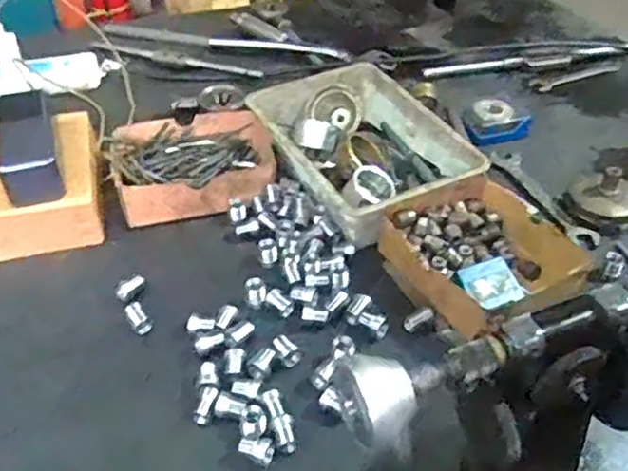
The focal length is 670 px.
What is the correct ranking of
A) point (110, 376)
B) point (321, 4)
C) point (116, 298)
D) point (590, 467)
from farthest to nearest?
point (321, 4) → point (116, 298) → point (110, 376) → point (590, 467)

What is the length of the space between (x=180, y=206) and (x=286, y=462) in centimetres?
31.5

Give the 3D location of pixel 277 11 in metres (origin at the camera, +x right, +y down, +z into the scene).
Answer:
(-0.058, -0.361, 1.083)

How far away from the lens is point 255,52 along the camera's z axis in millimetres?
1012

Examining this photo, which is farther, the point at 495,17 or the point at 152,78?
the point at 495,17

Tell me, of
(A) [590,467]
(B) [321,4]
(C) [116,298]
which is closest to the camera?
(A) [590,467]

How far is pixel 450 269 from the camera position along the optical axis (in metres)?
0.66

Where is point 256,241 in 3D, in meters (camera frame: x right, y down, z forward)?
(-0.059, 0.006, 0.691)

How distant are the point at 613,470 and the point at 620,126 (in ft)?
1.72

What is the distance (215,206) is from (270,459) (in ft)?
1.01

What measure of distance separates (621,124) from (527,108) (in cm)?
12.6

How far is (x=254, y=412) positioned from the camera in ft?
1.73

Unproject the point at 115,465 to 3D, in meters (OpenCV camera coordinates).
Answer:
(-0.151, 0.176, 0.511)

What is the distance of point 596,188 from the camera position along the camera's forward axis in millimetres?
725

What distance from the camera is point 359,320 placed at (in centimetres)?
61.1

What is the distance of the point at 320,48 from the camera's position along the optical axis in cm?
100.3

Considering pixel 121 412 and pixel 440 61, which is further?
pixel 440 61

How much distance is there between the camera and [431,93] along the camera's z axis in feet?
2.90

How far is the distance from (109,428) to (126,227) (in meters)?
0.24

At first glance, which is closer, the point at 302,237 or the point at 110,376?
the point at 110,376

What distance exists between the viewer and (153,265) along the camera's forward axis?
2.176 ft

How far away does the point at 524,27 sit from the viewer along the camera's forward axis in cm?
118.1

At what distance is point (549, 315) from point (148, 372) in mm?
340
